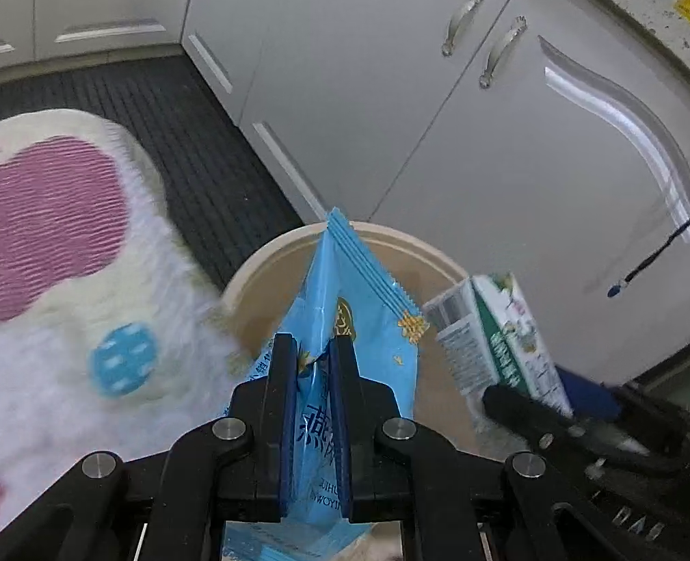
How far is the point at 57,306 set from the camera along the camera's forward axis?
0.530 ft

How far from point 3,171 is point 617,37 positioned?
553 millimetres

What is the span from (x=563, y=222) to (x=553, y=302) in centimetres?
10.6

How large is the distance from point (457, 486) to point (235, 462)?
0.042 meters

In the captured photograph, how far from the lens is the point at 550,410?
0.522 feet

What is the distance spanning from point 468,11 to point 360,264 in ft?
1.551

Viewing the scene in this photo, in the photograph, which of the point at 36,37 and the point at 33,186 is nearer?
the point at 33,186

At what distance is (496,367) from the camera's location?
18.6 cm

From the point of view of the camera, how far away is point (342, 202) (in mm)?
768

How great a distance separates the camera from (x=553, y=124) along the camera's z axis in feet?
1.402

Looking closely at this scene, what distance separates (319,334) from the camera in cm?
12.0

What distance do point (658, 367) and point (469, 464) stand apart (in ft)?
1.642

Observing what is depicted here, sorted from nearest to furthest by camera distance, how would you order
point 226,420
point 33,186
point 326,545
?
point 226,420 → point 326,545 → point 33,186

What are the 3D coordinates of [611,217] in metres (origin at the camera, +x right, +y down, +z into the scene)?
(0.307, -0.065, 0.410)

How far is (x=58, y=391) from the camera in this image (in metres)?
0.143

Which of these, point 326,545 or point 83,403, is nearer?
point 326,545

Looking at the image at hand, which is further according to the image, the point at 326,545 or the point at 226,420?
the point at 326,545

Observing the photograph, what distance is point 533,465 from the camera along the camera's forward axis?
6.9 cm

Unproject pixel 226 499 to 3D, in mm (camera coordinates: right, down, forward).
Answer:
(-21, 40, 67)

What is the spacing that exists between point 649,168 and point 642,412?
12.21 inches

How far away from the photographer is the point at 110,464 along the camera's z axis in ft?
0.213

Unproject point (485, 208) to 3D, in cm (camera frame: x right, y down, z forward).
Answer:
(19.0, -9.4, 54.1)

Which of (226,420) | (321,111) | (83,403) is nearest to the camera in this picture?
(226,420)
